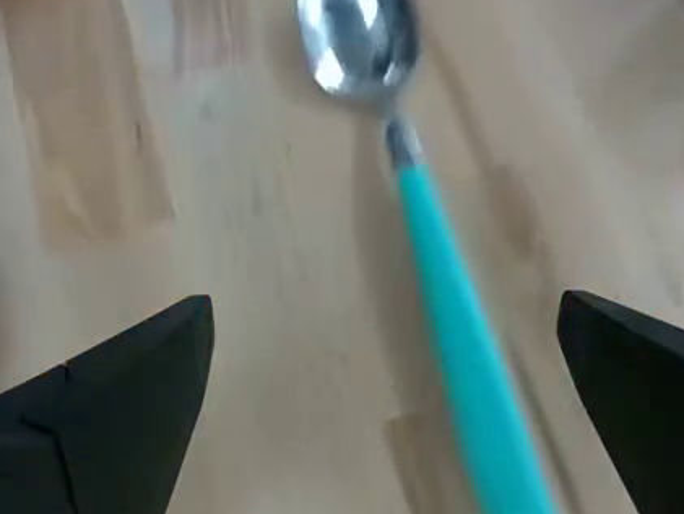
Side offset from my fingertips to the handle at (497, 446)? (in centimeters)
=> Right: 3.1 centimeters
At what distance from the camera does the handle at (497, 446) appear? (in centimeters)
=> 14.4 centimeters
Along the gripper frame's vertical axis, how far is the handle at (497, 446) from where the gripper points? (in centimeters)
=> Down: 5.0 centimeters
